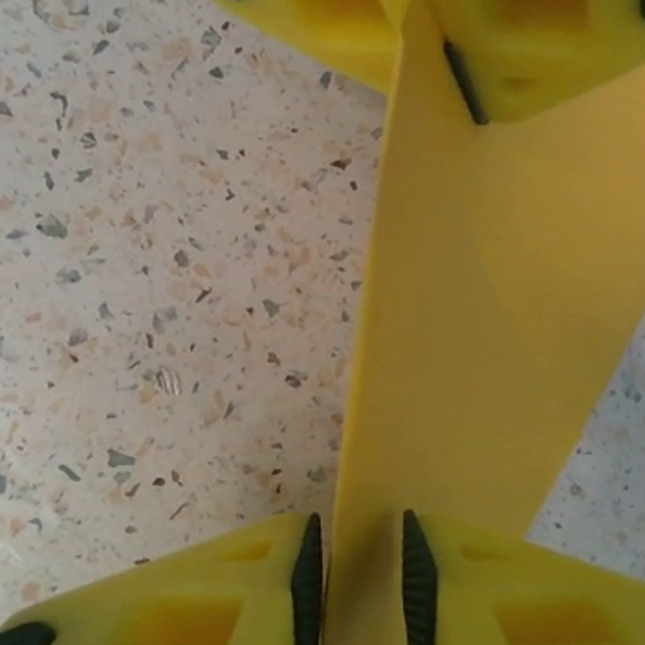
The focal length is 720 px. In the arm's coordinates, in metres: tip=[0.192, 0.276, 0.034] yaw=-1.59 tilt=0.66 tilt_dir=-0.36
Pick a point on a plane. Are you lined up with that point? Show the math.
Plane: pixel (534, 295)
Going straight down, the gripper lands at: (352, 542)
Gap right in the image ≈ 0.034 m
Gap up in the image ≈ 0.037 m
Image right, in the arm's axes = (cos(yaw), sin(yaw)) = (cos(-1.59), sin(-1.59)) = (-0.019, -1.000)
Image up, in the arm's axes = (-sin(yaw), cos(yaw)) = (1.000, -0.019)
Move = gap right × image right + gap up × image up = 0.034 × (-0.019, -1.000) + 0.037 × (1.000, -0.019) = (0.036, -0.035) m
Goal = tip + move = (0.192, 0.276) + (0.036, -0.035) = (0.228, 0.241) m
Distance to move = √(0.036² + (-0.035)²) = 0.050 m
Lined up (within 0.02 m)? 0.050 ≥ 0.02, so no
